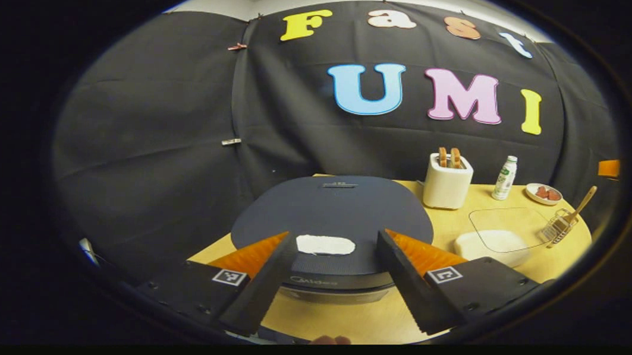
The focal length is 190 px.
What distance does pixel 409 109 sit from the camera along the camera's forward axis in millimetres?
638

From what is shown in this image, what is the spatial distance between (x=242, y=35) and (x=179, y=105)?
601 millimetres

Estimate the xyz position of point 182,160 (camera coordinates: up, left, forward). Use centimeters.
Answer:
(7.3, 61.1, 70.8)

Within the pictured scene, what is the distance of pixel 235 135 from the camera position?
3.108 feet

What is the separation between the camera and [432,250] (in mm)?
101

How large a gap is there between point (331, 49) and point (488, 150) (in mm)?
856

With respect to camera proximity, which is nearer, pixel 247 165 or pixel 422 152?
pixel 422 152

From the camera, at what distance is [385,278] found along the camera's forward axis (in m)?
0.142

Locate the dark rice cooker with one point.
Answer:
(335, 211)

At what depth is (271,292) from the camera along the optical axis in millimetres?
88

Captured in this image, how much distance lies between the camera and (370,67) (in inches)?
24.38

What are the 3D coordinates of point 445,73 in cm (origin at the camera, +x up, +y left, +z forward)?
(46.5, -50.6, 51.5)

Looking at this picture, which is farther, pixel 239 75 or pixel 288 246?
pixel 239 75

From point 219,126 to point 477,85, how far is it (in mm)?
1225

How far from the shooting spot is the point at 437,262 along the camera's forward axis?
0.086 metres

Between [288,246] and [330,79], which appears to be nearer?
[288,246]

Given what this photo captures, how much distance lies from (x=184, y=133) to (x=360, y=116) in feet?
2.576

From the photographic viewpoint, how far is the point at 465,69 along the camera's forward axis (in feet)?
1.513

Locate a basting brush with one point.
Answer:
[579, 206]

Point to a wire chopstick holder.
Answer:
(554, 232)
